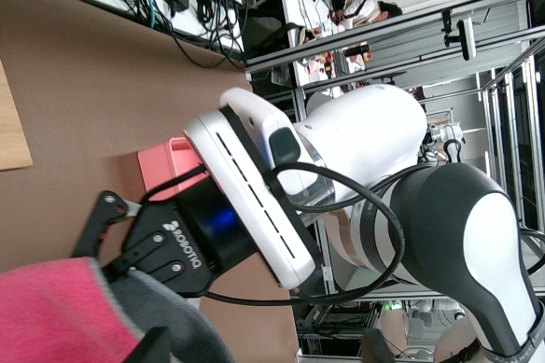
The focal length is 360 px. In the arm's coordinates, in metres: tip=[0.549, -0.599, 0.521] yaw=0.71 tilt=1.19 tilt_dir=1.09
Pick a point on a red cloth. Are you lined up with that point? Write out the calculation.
Red cloth: at (58, 326)
Spot straight below the gripper: (81, 332)
Gap right in the image ≈ -0.007 m
Gap up in the image ≈ 0.004 m
Image right, in the arm's axes = (cos(yaw), sin(yaw)) = (cos(0.71), sin(0.71)) = (0.758, 0.652)
Image up, in the arm's axes = (-sin(yaw), cos(yaw)) = (-0.652, 0.758)
Move = gap right · image right + gap up · image up = -0.007 · (0.758, 0.652) + 0.004 · (-0.652, 0.758) = (-0.008, -0.002) m
New position = tip + move = (0.549, -0.599) + (-0.008, -0.002) = (0.541, -0.601) m
Length of the move = √((-0.008)² + (-0.002)²) = 0.008 m
Lined up (within 0.02 m)? 0.008 < 0.02, so yes
